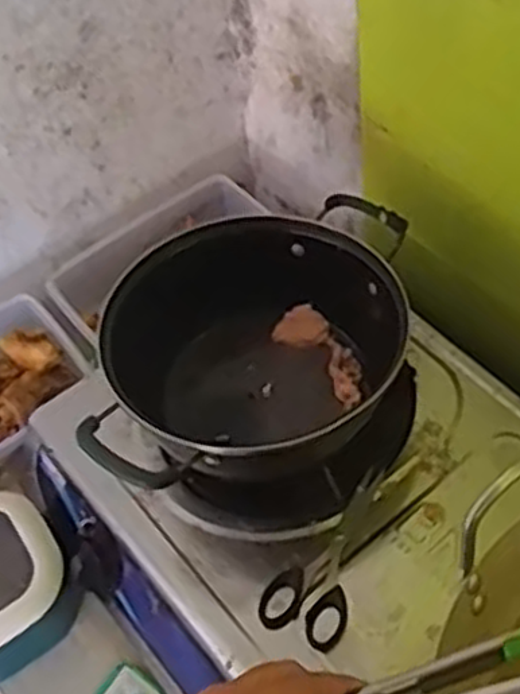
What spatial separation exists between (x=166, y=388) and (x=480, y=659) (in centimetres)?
40.2

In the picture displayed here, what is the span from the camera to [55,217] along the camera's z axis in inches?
38.42

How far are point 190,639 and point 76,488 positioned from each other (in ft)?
0.549

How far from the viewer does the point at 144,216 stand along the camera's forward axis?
1.007 metres

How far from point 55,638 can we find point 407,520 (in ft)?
1.033

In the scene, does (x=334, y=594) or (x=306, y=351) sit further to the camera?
(x=306, y=351)

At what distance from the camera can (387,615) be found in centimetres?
67.3

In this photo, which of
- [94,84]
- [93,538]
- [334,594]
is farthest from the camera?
[94,84]

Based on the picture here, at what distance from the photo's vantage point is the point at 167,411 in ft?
2.667

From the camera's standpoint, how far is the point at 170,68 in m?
0.936

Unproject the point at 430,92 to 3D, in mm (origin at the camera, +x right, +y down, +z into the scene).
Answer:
(141, -210, 747)

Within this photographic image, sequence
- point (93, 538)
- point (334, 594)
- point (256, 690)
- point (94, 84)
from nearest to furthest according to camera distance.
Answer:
point (256, 690) < point (334, 594) < point (93, 538) < point (94, 84)

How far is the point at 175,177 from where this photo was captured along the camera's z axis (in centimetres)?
104.3

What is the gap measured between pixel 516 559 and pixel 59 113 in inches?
23.52

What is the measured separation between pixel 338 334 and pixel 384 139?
0.183 m

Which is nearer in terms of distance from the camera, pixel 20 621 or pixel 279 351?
pixel 20 621

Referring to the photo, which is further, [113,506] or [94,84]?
[94,84]

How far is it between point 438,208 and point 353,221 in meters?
0.162

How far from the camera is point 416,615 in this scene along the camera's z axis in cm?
66.7

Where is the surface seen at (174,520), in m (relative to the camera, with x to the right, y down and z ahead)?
(-0.068, 0.139, 0.746)

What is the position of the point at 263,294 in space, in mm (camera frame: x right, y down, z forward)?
(3, -46, 806)

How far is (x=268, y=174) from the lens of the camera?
1072 millimetres

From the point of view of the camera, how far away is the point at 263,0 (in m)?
0.870
